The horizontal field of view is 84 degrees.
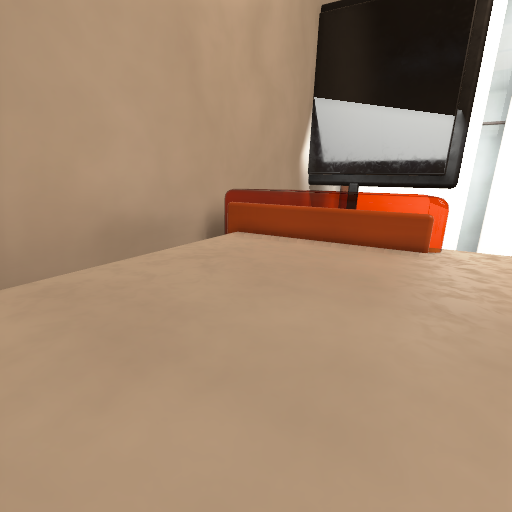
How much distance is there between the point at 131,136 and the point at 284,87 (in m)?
1.005

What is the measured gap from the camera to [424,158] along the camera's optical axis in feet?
5.229

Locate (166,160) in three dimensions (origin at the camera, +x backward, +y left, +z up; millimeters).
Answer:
(-769, 244, 260)

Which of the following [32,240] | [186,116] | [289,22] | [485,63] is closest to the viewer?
[32,240]

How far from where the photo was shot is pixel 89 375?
20.9cm

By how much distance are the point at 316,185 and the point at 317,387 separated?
6.814 ft

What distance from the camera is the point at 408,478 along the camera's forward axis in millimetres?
142

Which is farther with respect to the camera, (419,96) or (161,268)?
(419,96)

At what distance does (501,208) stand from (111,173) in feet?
9.685

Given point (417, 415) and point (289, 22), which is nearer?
point (417, 415)

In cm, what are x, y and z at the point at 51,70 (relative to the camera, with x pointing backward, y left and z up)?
(-50.0, 36.3, 32.9)

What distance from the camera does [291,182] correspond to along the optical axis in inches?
65.04

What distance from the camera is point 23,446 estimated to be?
0.499ft

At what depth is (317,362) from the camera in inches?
9.21

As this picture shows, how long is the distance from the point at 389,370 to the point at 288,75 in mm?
1545

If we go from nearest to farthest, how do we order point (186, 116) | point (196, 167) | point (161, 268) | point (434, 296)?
point (434, 296), point (161, 268), point (186, 116), point (196, 167)

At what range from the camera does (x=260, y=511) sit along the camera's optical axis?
12.5cm

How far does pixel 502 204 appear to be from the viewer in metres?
2.354

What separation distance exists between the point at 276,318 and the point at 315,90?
1.877 m

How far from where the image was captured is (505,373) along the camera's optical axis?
0.747ft

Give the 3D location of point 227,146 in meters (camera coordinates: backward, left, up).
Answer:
(-1.018, 0.103, 0.396)

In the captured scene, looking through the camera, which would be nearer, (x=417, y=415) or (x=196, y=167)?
(x=417, y=415)

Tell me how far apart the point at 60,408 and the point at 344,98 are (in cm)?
197.7
